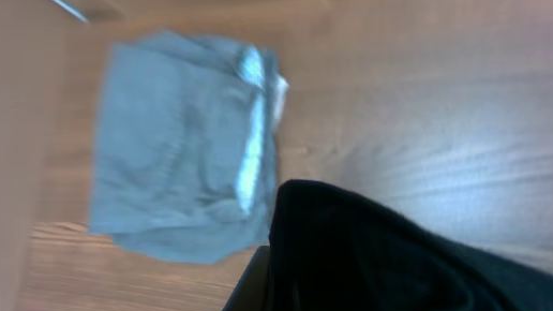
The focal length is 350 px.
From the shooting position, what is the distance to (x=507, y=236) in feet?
1.321

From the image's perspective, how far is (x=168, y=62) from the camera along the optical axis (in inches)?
18.21

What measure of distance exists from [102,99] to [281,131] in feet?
0.843

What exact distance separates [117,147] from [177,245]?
6.22 inches

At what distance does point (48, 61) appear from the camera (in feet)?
2.030

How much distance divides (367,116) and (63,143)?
1.700 feet

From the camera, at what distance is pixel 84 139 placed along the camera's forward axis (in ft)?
1.982

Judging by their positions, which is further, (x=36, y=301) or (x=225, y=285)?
(x=36, y=301)

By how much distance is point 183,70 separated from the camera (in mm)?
452

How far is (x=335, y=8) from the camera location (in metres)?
0.518

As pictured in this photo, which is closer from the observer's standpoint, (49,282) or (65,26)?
(49,282)

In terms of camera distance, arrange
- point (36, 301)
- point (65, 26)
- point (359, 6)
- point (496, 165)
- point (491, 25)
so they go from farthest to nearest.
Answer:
point (65, 26) → point (36, 301) → point (359, 6) → point (491, 25) → point (496, 165)

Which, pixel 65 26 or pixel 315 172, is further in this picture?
pixel 65 26

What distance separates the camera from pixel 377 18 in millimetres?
497

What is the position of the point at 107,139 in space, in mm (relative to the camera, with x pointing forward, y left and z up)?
(481, 231, 22)

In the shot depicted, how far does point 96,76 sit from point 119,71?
0.171 m

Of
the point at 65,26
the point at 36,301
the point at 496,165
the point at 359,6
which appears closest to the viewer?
the point at 496,165

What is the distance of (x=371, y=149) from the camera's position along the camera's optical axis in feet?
1.527

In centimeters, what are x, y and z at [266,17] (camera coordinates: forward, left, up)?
(54.9, 1.6, 22.1)

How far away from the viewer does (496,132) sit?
0.426 metres

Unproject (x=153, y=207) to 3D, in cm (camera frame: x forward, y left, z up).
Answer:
(44.2, 15.3, -6.5)

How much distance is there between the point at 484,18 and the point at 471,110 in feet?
0.435

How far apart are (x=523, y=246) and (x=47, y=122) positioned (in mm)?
747
